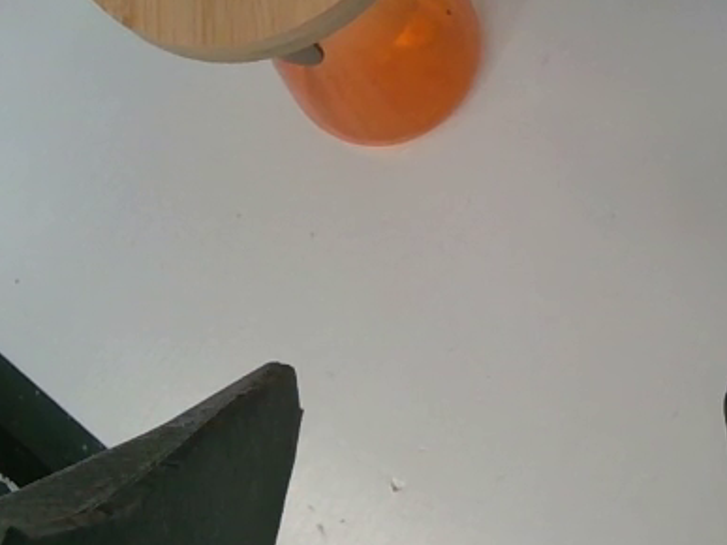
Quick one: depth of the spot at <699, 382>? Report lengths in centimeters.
31.0 cm
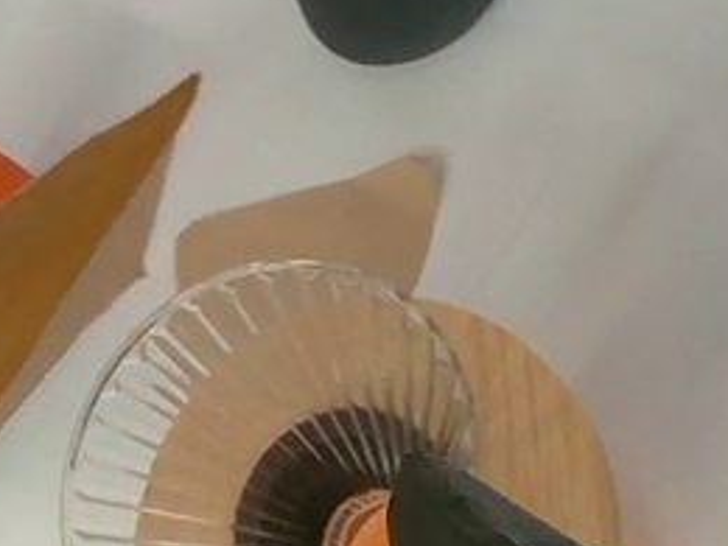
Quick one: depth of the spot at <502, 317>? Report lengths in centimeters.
45.7 cm
